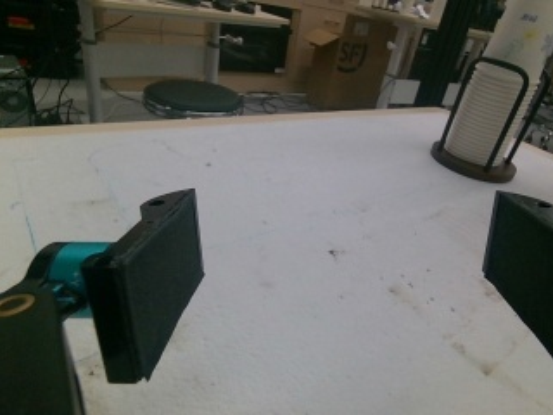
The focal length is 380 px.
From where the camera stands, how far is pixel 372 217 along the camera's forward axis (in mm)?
321

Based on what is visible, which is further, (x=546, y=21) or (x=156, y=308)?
(x=546, y=21)

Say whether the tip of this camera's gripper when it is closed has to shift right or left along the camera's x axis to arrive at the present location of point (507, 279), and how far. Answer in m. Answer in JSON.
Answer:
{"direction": "right", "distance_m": 0.041}

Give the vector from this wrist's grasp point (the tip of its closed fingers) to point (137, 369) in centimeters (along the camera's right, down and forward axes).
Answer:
(-4.6, 2.3, -3.9)

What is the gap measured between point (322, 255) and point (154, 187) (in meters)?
0.15

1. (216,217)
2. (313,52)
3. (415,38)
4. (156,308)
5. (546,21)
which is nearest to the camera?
(156,308)

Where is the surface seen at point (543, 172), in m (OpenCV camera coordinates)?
(0.379, -0.050, 0.498)

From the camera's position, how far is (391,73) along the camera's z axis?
240.0 centimetres

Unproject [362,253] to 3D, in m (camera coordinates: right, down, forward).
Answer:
(0.064, 0.034, 0.275)

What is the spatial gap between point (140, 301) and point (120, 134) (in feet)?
1.17

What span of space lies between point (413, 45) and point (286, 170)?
8.117 ft

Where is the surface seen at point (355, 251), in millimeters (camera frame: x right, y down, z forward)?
(59, 33, 275)

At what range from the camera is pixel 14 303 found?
6.4cm

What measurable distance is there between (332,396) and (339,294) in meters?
0.07

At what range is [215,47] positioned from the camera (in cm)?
196.0

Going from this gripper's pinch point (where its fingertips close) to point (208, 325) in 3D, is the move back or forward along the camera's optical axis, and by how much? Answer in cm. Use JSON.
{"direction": "forward", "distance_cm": 9.0}

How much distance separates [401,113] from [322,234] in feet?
1.41

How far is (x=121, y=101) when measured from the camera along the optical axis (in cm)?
237.8

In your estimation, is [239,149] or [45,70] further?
[45,70]

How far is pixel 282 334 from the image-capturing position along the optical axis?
20.3 centimetres

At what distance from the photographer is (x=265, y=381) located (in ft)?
0.59

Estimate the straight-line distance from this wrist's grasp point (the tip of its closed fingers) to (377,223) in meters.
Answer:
0.21

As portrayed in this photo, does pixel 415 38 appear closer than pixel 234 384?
No

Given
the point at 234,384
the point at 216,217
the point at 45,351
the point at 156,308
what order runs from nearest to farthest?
the point at 45,351, the point at 156,308, the point at 234,384, the point at 216,217

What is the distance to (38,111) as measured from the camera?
6.336ft

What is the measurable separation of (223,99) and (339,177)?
97.7 centimetres

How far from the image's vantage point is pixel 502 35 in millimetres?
390
